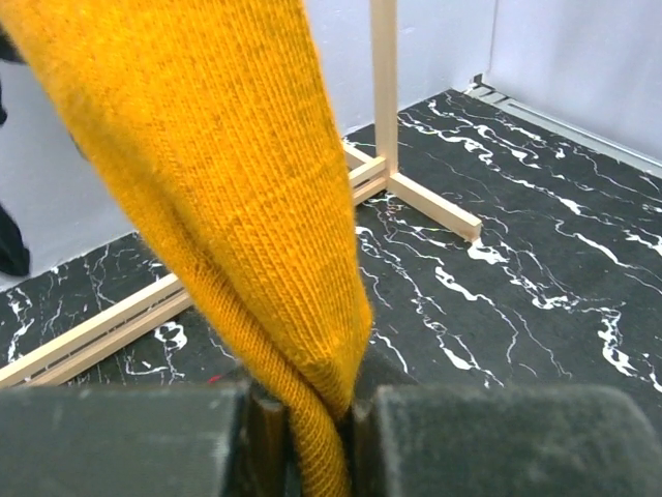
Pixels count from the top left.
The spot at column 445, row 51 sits 0.68 metres from the camera.
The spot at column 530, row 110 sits 0.66 metres from the camera.
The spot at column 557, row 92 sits 0.65 metres from the camera.
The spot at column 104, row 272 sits 0.50 metres from the camera.
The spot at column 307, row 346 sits 0.07 metres from the camera.
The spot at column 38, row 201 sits 0.48 metres from the camera.
